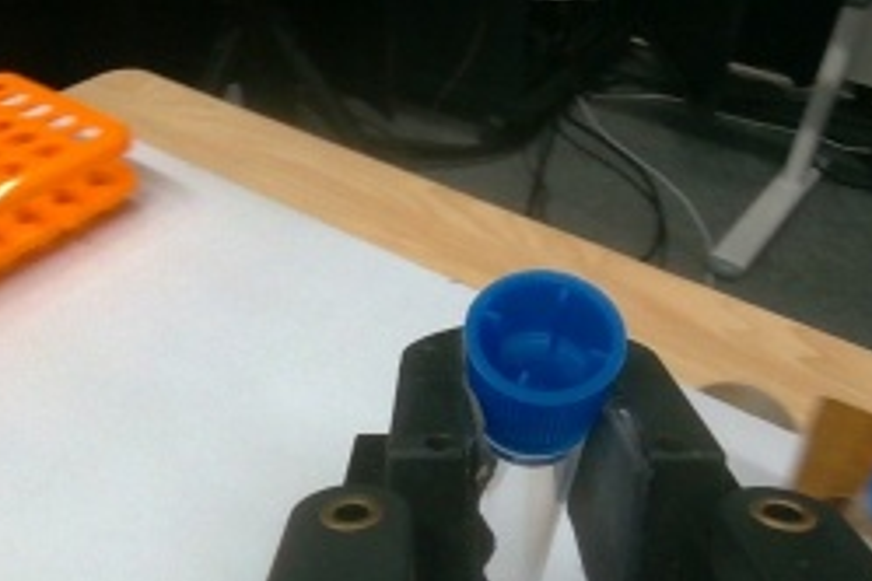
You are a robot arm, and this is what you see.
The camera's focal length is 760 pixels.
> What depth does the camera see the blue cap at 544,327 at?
~90 millimeters.
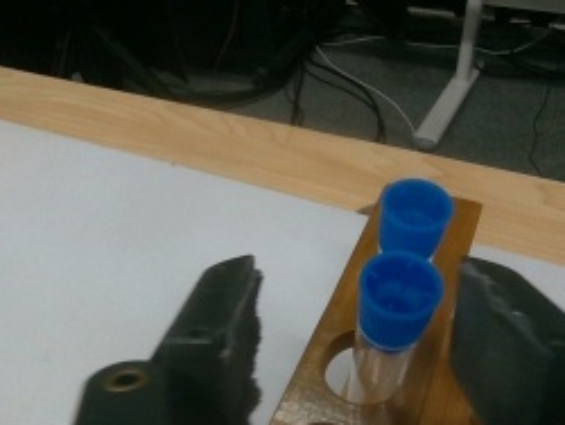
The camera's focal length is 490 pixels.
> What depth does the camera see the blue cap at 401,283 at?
~101 millimeters.
